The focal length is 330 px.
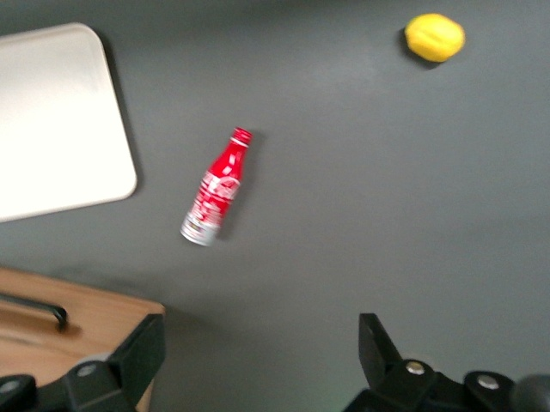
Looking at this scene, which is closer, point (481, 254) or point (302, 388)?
point (481, 254)

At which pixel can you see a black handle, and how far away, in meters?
(34,306), 0.438 meters

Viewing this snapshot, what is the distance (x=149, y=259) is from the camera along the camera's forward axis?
55.6 centimetres

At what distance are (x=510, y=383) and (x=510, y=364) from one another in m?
0.65

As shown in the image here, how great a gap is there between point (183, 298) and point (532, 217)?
59.9cm

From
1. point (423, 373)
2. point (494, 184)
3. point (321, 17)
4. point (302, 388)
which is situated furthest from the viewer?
point (302, 388)

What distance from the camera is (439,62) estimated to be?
501mm

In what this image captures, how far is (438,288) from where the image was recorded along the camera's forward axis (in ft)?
1.84

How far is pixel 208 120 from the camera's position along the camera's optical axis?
0.52m

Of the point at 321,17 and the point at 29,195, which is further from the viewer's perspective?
the point at 29,195

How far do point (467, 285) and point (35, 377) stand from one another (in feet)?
2.07

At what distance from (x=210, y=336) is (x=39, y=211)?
0.36 m

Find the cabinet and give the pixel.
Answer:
(77, 322)

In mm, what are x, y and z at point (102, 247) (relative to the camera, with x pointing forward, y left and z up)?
(553, 296, -69)

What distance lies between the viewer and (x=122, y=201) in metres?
0.54

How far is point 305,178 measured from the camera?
534mm

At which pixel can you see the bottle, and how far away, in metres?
[216, 190], 0.489 metres

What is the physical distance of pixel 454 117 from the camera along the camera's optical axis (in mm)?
516

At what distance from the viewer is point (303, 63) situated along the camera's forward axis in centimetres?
50.5

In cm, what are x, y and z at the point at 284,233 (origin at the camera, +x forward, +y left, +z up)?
(54.8, -0.8, -4.4)
